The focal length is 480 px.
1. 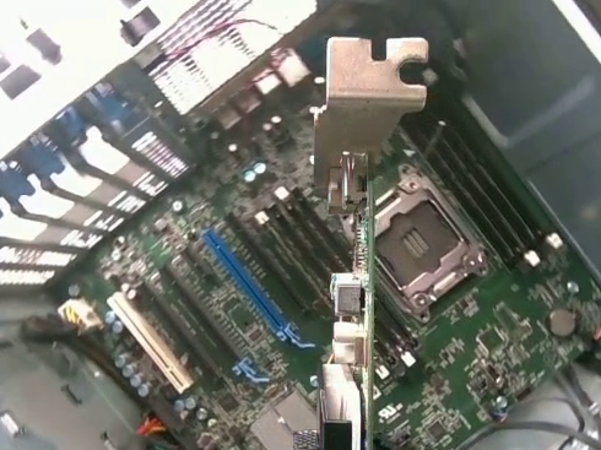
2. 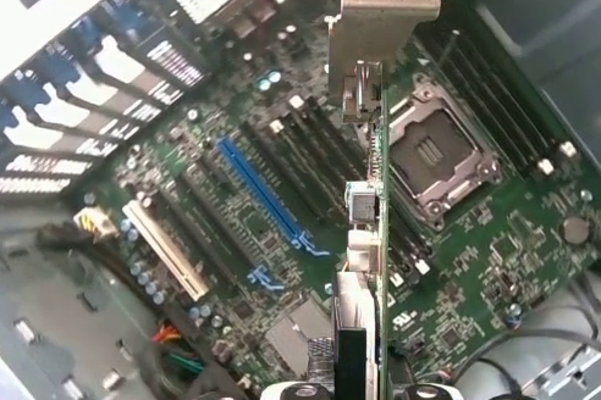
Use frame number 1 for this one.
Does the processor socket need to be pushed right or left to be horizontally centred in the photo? Left
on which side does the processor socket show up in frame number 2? Right
